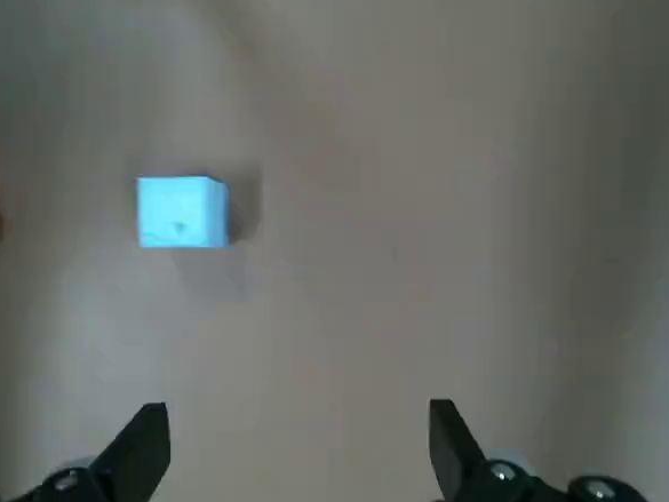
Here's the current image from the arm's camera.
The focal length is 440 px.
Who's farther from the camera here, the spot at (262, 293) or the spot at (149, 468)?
The spot at (262, 293).
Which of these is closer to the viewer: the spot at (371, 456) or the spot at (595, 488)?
The spot at (595, 488).
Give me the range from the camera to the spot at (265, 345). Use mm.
433 mm.
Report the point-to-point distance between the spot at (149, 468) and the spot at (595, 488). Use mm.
112 mm.
